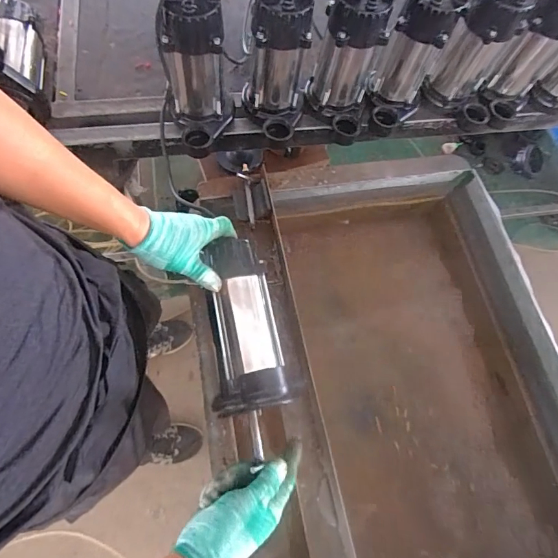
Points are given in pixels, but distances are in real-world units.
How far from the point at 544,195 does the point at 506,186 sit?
18.7 cm

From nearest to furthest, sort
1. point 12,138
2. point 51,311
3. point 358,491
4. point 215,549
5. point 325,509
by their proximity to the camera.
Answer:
1. point 51,311
2. point 12,138
3. point 215,549
4. point 325,509
5. point 358,491

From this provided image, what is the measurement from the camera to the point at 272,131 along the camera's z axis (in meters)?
0.723

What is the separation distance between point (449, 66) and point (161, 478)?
4.314 ft

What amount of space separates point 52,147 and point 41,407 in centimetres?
25.8

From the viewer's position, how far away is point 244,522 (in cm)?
42.2

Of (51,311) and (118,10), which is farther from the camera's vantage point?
(118,10)

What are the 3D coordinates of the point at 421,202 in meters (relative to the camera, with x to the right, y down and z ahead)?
(0.316, -0.173, 0.850)

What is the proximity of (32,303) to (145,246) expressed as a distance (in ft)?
0.596

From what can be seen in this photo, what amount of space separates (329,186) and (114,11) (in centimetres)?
61.8

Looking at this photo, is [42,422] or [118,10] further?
[118,10]

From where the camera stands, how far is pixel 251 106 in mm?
703

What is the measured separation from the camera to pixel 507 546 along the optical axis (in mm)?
691

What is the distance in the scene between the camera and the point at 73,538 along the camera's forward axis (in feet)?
3.237

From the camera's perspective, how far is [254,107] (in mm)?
700

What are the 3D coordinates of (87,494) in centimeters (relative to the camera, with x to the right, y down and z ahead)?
(-22.5, 25.1, 48.0)

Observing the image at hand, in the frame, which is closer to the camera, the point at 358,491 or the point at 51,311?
the point at 51,311

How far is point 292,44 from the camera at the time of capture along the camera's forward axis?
1.848 feet

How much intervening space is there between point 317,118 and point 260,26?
220 millimetres

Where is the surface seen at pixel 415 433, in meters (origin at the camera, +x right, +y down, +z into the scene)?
(0.260, 0.289, 0.768)

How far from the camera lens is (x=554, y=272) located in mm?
1511

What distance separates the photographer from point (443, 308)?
858 mm

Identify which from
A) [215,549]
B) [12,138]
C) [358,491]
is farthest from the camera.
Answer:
[358,491]
